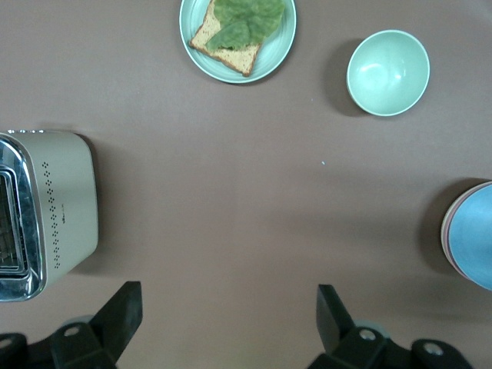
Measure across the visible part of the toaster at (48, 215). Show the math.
Physical span: about 24.8 cm
Edge pixels: (48, 131), (48, 285)
Apparent span = 285 - 131 = 154 px
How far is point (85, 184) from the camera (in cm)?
53.4
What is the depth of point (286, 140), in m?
0.561
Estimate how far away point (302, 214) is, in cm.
58.8
